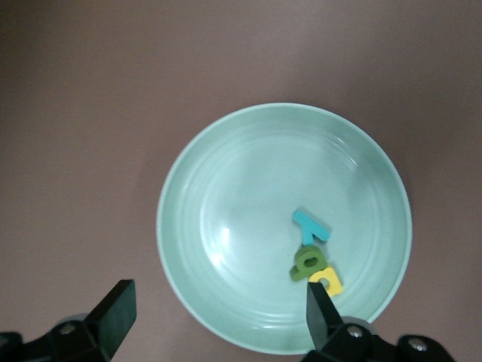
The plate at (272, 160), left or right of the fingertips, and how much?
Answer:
right by 3.6 centimetres
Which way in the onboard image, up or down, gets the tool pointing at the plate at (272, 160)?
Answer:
up
